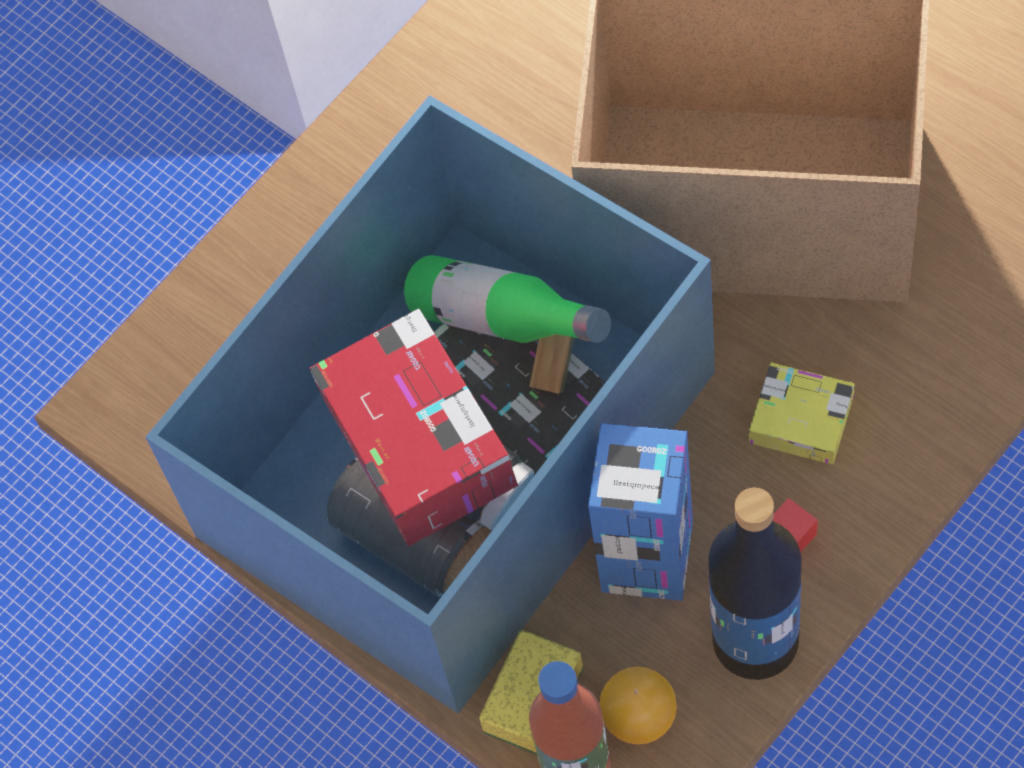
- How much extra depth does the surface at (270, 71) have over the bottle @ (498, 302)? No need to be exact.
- 1.0 metres
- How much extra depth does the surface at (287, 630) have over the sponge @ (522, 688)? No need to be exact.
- 0.9 metres
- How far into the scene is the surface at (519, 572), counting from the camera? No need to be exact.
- 2.3 metres
